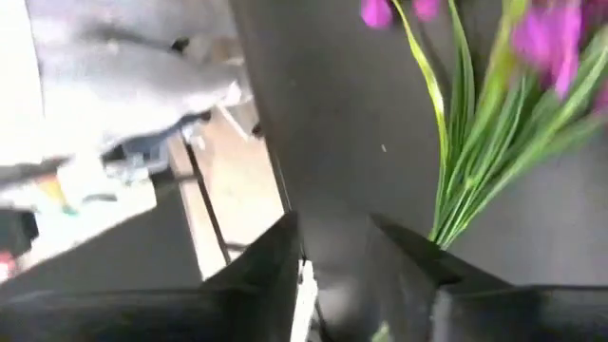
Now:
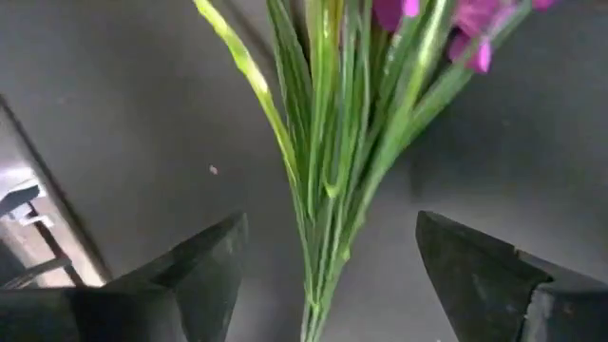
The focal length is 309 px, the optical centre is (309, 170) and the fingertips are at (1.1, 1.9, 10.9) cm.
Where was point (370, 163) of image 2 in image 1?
[500, 172]
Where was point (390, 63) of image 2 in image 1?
[539, 113]
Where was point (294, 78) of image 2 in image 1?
[462, 104]
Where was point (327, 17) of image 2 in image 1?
[498, 83]
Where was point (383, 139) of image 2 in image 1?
[517, 157]
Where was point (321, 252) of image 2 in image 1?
[447, 220]
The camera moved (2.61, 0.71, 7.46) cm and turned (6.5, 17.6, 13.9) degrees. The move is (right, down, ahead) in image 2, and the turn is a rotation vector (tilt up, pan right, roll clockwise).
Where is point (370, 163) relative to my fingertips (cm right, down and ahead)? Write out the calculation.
Same point in image 1: (500, 172)
Lens distortion: small, but the point shifts too little to triangulate reliably
Depth by eye ≈ 11.1 cm
Right of the camera = (x - centre x) × depth / focal length = (370 - 309) × 11.1 / 309 = 2.2 cm
Down from the camera = (y - centre y) × depth / focal length = (163 - 170) × 11.1 / 309 = -0.3 cm
From the fingertips = (right, down, depth) - fingertips = (2.2, -0.3, 11.1) - (1.1, 1.9, 10.9) = (1.1, -2.2, 0.2) cm
Is that point where the fingertips would close? no
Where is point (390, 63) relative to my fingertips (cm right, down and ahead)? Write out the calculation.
Same point in image 1: (539, 113)
Lens distortion: small
Corrected for the turn = (539, 113) rotated by (-6.5, -17.6, -13.9) degrees = (401, 120)
Disparity in y = 120 - 63 = 57 px
Pixels from centre = 120 - 170 = -50 px
Depth = (focal length × move down - pixels from centre × move ahead) / disparity = (309 × 0.71 - (-50) × 7.46) / 57 = (219.39 - (-373)) / 57 = 592.39 / 57 = 10.4 cm
Right of the camera = (x - centre x) × depth / focal length = (390 - 309) × 10.4 / 309 = 2.7 cm
Down from the camera = (y - centre y) × depth / focal length = (63 - 170) × 10.4 / 309 = -3.6 cm
From the fingertips = (right, down, depth) - fingertips = (2.7, -3.6, 10.4) - (1.1, 1.9, 10.9) = (1.6, -5.5, -0.5) cm
Is that point where the fingertips would close? no
